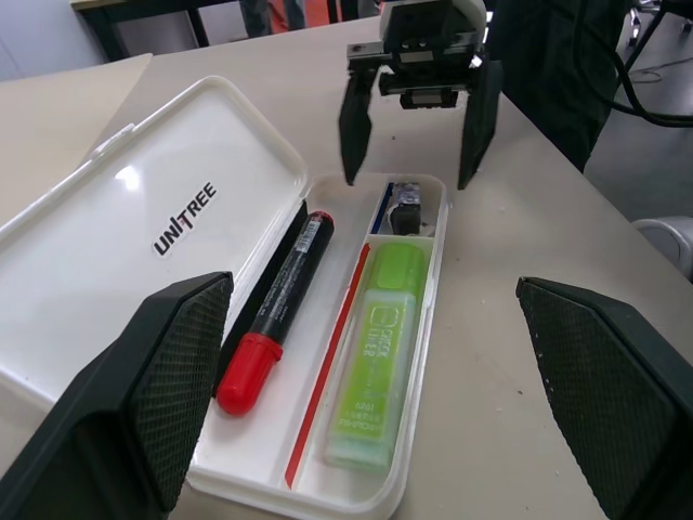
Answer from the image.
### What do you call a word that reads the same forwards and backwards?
A word that reads the same in both directions is called a palindrome.

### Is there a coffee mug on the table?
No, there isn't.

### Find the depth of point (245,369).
178 mm

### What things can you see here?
Open white case, red-capped marker, green-capped item, black grippers, table, cables

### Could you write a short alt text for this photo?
Black robot grippers reach around an open white case of stationery on a pale table.

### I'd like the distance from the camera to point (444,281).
225 mm

